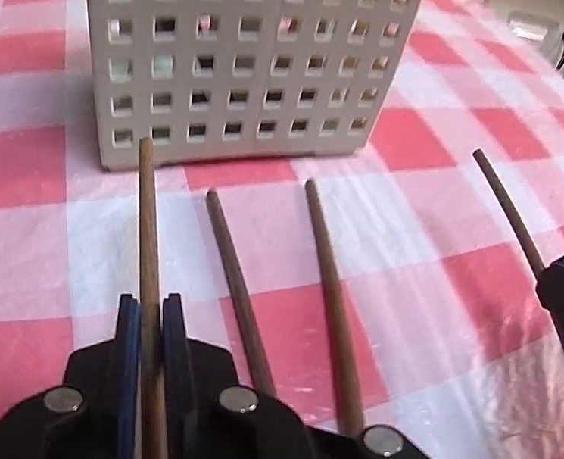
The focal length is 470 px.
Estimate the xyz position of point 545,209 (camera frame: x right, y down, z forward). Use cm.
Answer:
(17.7, -0.9, 27.4)

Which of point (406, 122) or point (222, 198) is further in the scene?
point (406, 122)

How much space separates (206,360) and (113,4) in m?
0.13

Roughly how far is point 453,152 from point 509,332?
0.12 metres

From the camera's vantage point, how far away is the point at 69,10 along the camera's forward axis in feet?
1.01

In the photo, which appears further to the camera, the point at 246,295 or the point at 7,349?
the point at 246,295

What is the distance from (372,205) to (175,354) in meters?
0.17

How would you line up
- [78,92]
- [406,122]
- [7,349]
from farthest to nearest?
1. [406,122]
2. [78,92]
3. [7,349]

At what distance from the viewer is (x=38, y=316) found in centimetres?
15.6

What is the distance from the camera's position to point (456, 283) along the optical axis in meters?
0.22

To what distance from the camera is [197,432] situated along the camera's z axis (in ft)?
0.23

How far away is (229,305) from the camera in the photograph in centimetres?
18.0

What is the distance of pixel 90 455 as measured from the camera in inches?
2.42

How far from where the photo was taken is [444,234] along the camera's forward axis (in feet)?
0.77

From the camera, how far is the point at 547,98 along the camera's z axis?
39.1cm

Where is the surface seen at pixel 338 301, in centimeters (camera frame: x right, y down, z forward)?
(2.4, 2.9, 19.0)

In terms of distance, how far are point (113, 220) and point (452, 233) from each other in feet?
0.56

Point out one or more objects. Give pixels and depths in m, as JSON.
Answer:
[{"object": "slotted utensil basket", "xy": [229, 31], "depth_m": 0.170}]
